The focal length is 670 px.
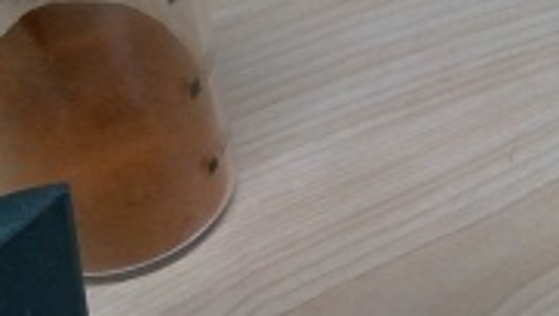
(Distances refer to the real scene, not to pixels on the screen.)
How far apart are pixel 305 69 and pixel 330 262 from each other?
0.193 feet

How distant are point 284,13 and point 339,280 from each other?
0.291ft

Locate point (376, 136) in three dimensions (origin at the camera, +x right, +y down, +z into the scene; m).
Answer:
(0.022, -0.005, 0.147)

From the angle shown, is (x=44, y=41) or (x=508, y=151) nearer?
(x=44, y=41)

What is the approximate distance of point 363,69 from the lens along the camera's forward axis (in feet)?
0.540

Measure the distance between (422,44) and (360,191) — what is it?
5.2 centimetres

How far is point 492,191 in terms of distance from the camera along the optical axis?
0.438 ft

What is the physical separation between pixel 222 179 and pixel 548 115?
0.075m

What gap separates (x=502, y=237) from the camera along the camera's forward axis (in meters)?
0.126

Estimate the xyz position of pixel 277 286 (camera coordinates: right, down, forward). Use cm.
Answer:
(0.0, 2.4, 12.3)

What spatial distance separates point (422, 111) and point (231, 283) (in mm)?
60

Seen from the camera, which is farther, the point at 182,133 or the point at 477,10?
the point at 477,10

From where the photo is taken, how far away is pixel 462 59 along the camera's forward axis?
164 millimetres

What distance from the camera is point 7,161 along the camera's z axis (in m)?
0.101

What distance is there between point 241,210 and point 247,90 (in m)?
0.039

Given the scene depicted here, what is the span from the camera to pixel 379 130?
5.83 inches

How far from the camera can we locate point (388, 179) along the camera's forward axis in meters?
0.138

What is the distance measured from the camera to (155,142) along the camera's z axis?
0.353 feet

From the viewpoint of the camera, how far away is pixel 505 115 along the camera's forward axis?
14.8cm

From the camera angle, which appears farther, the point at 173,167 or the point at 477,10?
the point at 477,10

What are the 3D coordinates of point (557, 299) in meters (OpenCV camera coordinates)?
(0.050, 0.025, 0.115)
